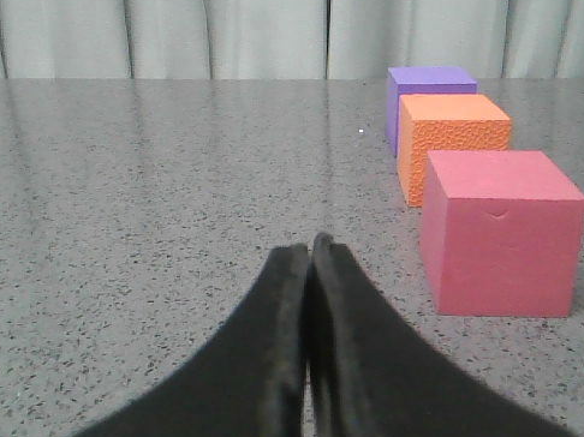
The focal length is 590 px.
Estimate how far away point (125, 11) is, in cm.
71.2
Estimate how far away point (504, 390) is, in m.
0.228
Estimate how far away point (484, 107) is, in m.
0.388
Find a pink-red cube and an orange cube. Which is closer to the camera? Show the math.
Pink-red cube: at (504, 213), depth ≈ 25.4 cm
Orange cube: at (434, 120), depth ≈ 36.1 cm
Compare the depths: 25.4 < 36.1
Closer to the camera: pink-red cube
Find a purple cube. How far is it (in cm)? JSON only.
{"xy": [407, 78], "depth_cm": 46.6}
